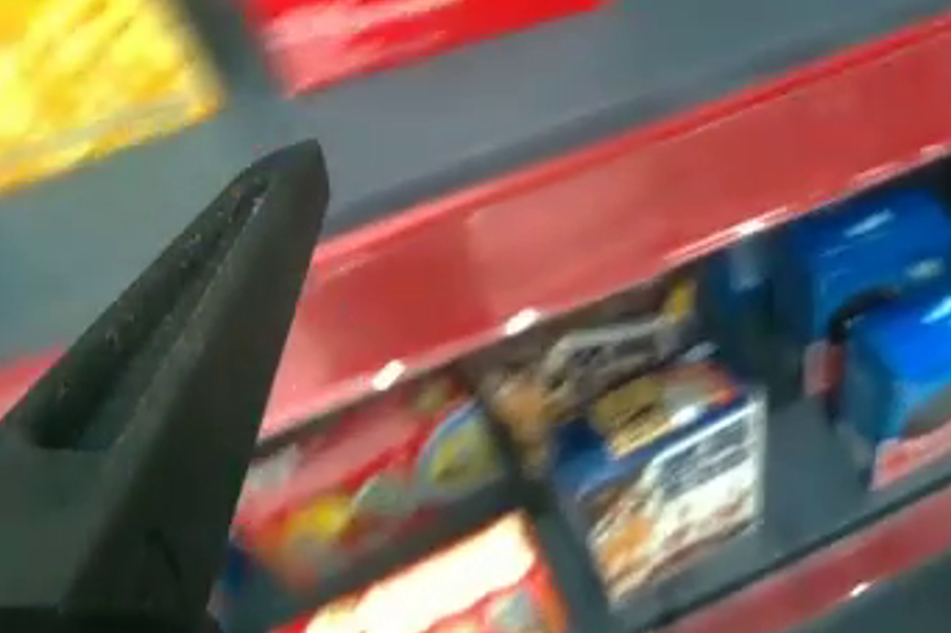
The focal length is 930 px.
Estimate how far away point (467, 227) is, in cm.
23.6
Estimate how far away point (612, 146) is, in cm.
24.3
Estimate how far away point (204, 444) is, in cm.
9.2
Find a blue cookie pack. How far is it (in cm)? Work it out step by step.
Pixel: (877, 241)
Edges: (783, 332), (923, 192)
Span in the image = √((923 − 783)² + (332 − 192)²) = 198 px
Physical span ≈ 12.6 cm
Depth = focal length × physical span / span in the image = 930 × 12.6 / 198 = 59.2 cm
